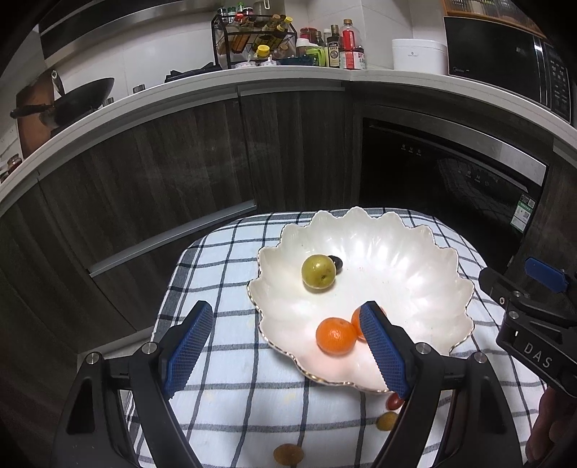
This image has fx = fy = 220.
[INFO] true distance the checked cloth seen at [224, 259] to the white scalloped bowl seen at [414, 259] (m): 0.320
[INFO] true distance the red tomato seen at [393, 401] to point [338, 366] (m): 0.078
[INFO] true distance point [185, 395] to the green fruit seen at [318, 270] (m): 0.236
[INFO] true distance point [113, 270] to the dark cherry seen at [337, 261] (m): 0.635
